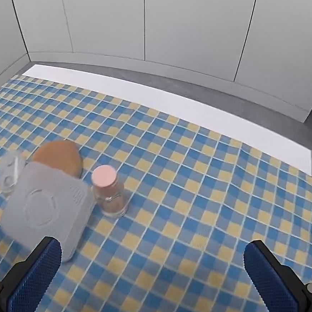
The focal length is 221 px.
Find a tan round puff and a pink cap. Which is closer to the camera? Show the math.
Tan round puff: at (59, 159), depth ≈ 23.1 cm
Pink cap: at (104, 176), depth ≈ 17.0 cm
Compare the depths: 17.0 < 23.1
Closer to the camera: pink cap
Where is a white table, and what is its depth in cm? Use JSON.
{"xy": [185, 109], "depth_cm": 29.8}
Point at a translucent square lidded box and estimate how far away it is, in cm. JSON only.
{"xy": [48, 206], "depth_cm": 18.2}
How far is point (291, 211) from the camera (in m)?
0.215
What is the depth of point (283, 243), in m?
0.196
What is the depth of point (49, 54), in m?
1.186
